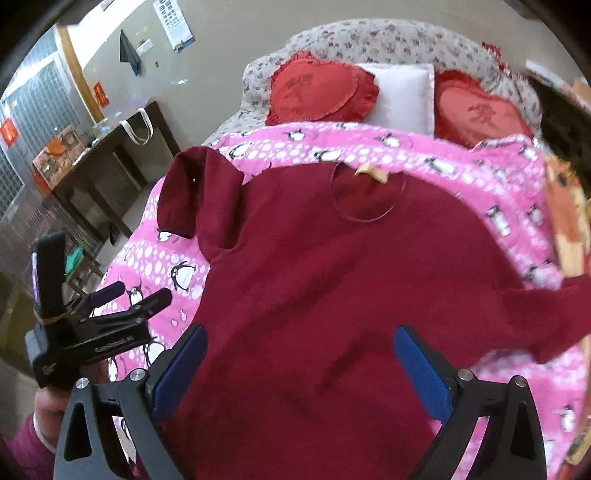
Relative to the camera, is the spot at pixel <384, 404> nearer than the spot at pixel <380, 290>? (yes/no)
yes
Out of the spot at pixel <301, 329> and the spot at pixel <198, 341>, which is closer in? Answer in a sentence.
Comparing how far the spot at pixel <301, 329> and the spot at pixel <198, 341> are from the camera, the nearer is the spot at pixel <198, 341>.
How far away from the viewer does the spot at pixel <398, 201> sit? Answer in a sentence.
The z-distance from the camera to the spot at pixel <398, 201> is 253 millimetres.
